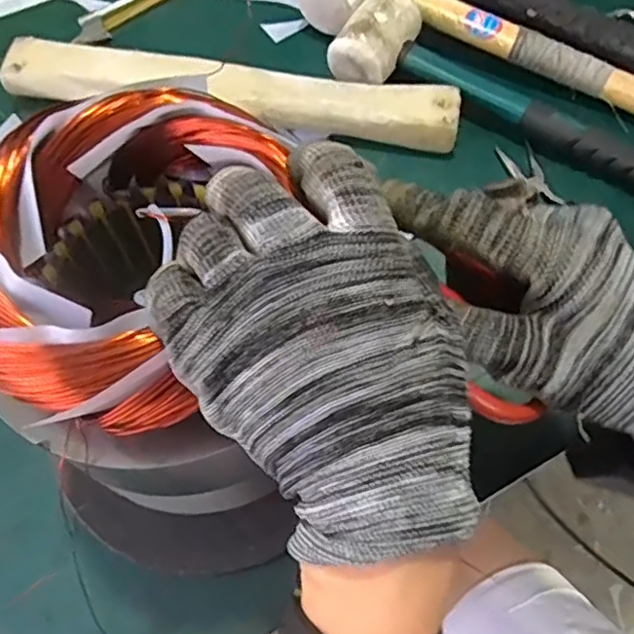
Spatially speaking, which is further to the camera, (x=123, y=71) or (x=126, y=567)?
(x=123, y=71)

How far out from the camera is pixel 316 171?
0.196m

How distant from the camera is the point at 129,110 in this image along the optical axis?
0.256 m

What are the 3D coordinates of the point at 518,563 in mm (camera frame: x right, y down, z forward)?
(175, 214, 523)

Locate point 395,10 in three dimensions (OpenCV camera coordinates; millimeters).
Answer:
(58, -222, 464)

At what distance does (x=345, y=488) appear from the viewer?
18.9cm

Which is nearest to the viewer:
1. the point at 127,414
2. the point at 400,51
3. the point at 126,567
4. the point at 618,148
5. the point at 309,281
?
the point at 309,281

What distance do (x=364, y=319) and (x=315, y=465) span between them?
4.6cm

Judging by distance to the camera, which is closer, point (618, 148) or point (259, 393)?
point (259, 393)

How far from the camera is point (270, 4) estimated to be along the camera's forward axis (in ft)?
1.738

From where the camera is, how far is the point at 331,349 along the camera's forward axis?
18.5cm

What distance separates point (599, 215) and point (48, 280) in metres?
0.225

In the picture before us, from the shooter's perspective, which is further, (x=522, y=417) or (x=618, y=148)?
(x=618, y=148)

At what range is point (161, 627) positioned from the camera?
0.348m

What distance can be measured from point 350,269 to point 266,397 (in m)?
0.046

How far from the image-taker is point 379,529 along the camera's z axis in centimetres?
18.7

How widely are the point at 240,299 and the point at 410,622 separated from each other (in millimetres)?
114

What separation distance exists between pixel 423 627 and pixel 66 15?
21.32 inches

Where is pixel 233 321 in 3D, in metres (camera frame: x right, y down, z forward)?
(-0.025, 0.002, 0.189)

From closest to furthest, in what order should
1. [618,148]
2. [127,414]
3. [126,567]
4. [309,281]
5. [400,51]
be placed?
[309,281]
[127,414]
[126,567]
[618,148]
[400,51]

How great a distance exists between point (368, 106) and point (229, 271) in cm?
30.4

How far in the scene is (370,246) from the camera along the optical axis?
0.622 feet

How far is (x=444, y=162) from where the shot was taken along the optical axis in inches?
18.36
